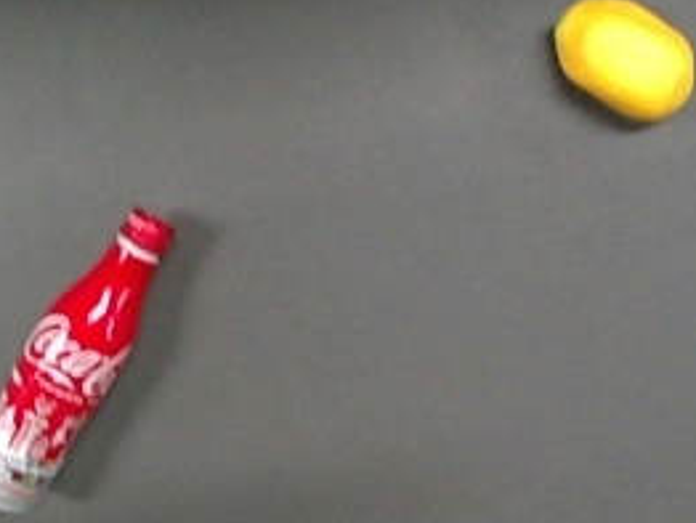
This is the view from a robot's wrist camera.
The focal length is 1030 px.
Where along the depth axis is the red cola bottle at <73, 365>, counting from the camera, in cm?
Estimated at 57.2 cm.
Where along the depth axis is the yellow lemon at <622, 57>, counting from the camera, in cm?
Estimated at 52.2 cm.
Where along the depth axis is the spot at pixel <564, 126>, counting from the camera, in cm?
Estimated at 57.4 cm.
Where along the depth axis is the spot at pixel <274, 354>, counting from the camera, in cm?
Estimated at 60.0 cm.
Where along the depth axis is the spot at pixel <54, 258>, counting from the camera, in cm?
Estimated at 61.1 cm.
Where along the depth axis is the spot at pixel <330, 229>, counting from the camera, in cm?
Estimated at 59.2 cm.
